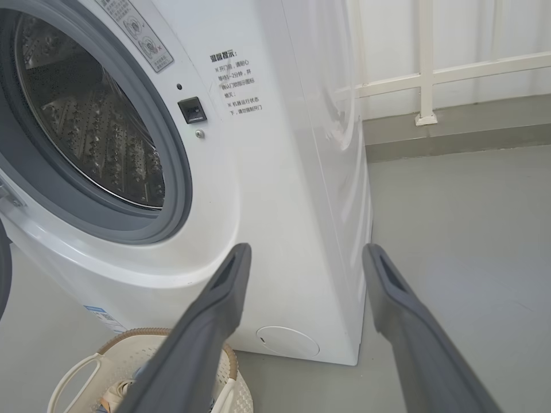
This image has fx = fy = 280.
how far is it the surface at (546,346) to the white railing at (424,69)
Use cm. 73.8 centimetres
Could you estimate how far the white railing at (424,69) is from the camera in cm? 78.3 centimetres
Between the surface at (476,344) and the surface at (55,136), what's the distance in cm? 72.3 centimetres
